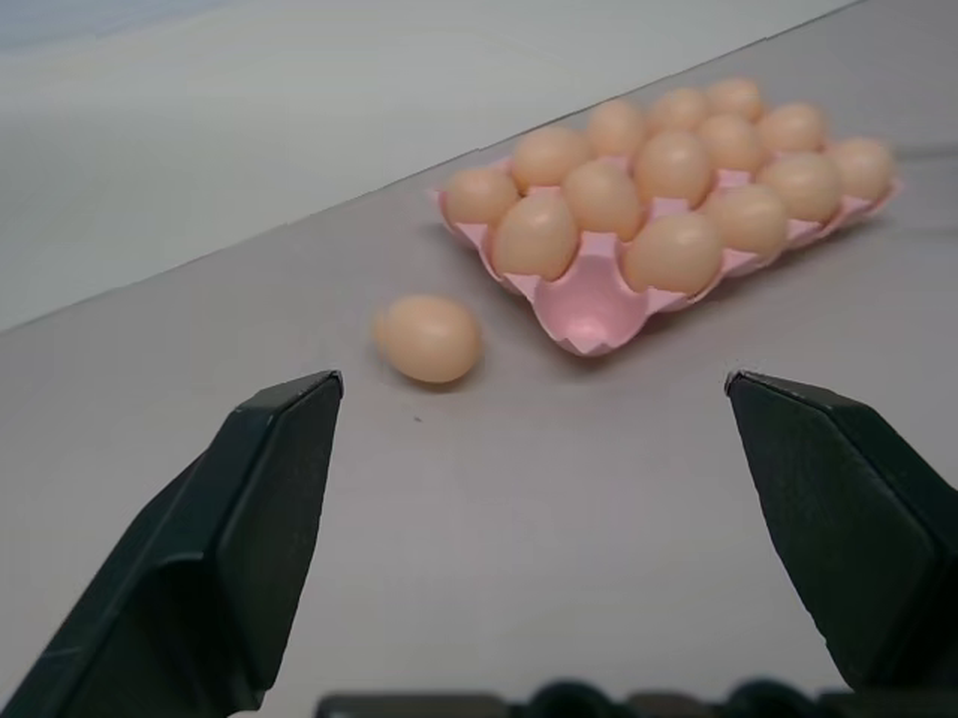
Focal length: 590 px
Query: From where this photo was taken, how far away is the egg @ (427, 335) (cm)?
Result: 23.9 centimetres
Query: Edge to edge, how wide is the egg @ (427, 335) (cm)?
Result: 4.5 centimetres
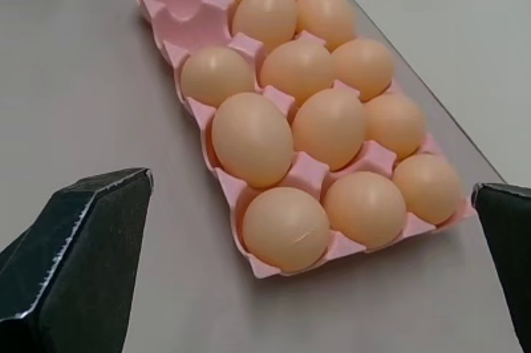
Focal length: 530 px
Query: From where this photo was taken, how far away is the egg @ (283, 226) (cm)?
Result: 22.5 centimetres
